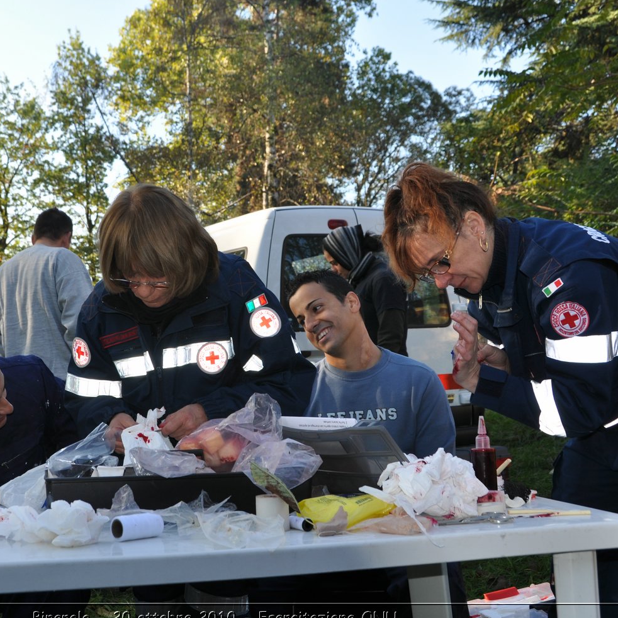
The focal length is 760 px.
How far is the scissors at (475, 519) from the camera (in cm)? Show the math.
Edges: (436, 520), (514, 517)
Real size across the view ~ 17.6 cm
Size in the image = sqrt((514 - 436)**2 + (520 - 517)**2) = 78 px
Depth = focal length * real size / size in the image = 760 * 17.6 / 78 = 171.5 cm
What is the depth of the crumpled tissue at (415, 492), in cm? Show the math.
Edges: (367, 493), (471, 462)
Real size across the view ~ 24.5 cm
Size in the image = sqrt((471 - 367)**2 + (493 - 462)**2) = 109 px
Depth = focal length * real size / size in the image = 760 * 24.5 / 109 = 170.8 cm
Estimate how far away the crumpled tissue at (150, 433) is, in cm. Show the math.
Edges: (124, 457), (172, 446)
Real size across the view ~ 13.4 cm
Size in the image = sqrt((172 - 124)**2 + (457 - 446)**2) = 49 px
Depth = focal length * real size / size in the image = 760 * 13.4 / 49 = 207.8 cm
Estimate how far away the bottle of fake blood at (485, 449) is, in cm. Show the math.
Edges: (481, 416), (489, 490)
Real size across the view ~ 18.7 cm
Size in the image = sqrt((489 - 481)**2 + (490 - 416)**2) = 74 px
Depth = focal length * real size / size in the image = 760 * 18.7 / 74 = 192.1 cm
